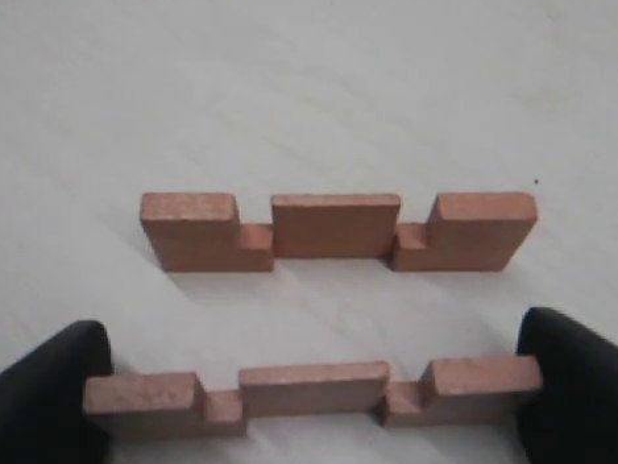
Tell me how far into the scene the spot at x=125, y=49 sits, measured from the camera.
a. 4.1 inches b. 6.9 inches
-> b
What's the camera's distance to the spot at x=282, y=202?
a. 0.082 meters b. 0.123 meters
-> b
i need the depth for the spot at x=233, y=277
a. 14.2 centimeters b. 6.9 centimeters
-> a
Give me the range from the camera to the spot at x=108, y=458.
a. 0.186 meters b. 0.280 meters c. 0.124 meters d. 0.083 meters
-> c
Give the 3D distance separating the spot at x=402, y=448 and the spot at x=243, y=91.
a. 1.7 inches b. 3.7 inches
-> b
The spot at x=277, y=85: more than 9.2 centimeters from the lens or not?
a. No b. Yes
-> b
